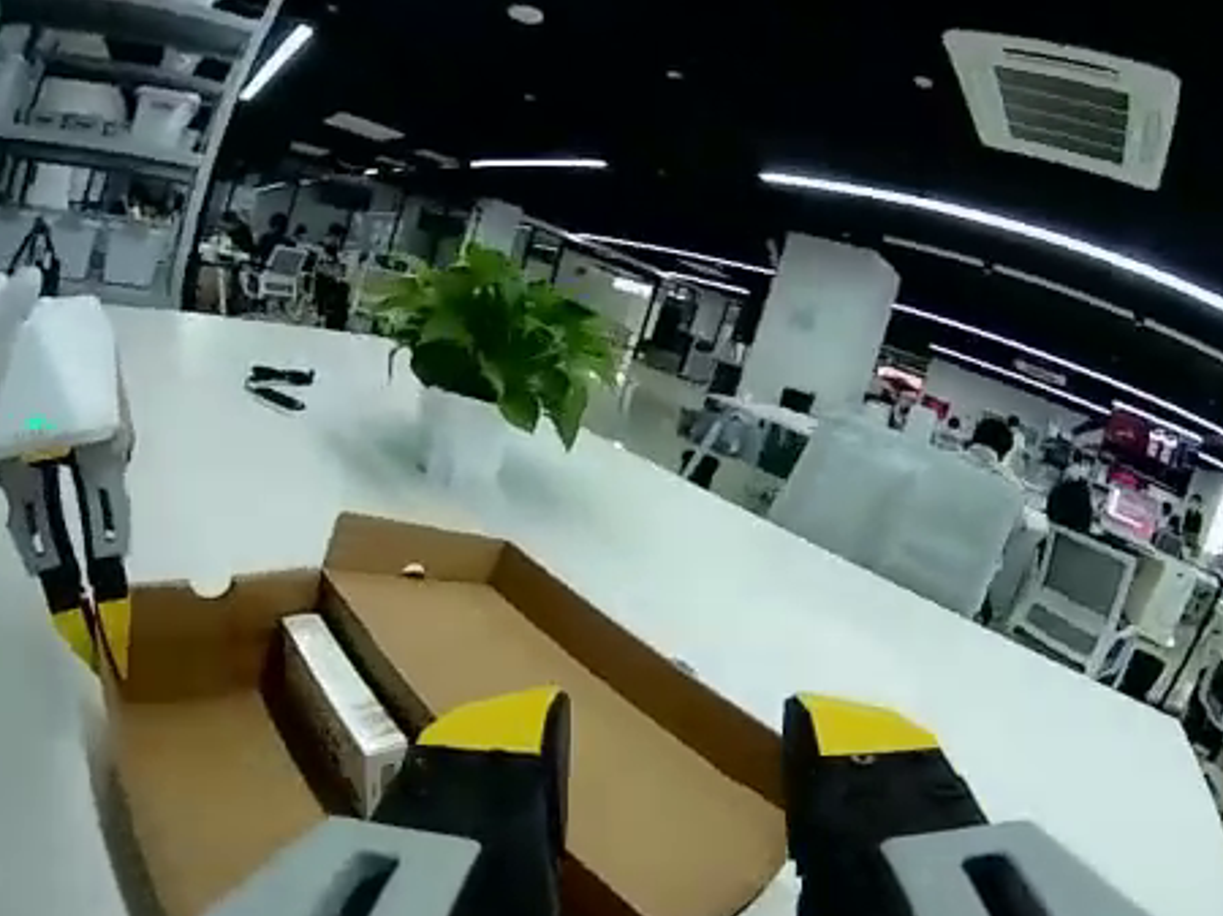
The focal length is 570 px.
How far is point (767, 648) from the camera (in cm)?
58.7
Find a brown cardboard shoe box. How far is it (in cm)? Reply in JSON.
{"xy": [226, 781], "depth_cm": 20.0}
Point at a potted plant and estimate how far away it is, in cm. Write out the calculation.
Location: (506, 349)
Edge pixels: (420, 383), (602, 320)
Size in pixels = √((602 − 420)² + (383 − 320)²) = 193 px
Real size ≈ 26.1 cm
Distance = focal length × real size ÷ size in pixels = 570 × 26.1 ÷ 193 = 77.1 cm
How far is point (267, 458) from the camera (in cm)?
60.9
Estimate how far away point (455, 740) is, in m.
0.084
